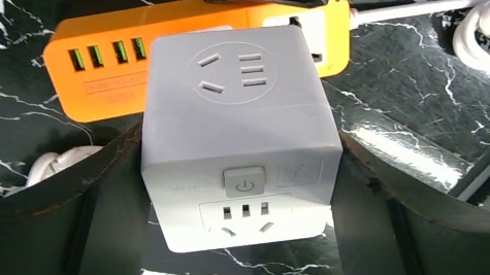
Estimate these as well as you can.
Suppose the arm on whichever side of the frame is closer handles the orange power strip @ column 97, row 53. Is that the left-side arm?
Yes
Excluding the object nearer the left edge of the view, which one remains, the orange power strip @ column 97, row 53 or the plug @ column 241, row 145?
The plug
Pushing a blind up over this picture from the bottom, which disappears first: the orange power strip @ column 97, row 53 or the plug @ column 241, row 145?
The plug
